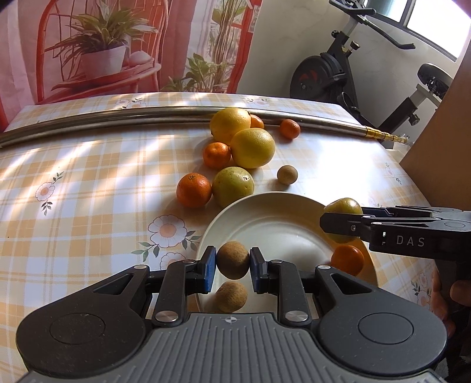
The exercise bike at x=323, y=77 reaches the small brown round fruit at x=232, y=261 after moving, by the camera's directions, 52.8 cm to the left, 73.9 cm down and 92.0 cm back.
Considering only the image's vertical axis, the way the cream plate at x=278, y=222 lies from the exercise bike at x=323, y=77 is down.
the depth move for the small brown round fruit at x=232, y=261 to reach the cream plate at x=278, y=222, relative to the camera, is farther
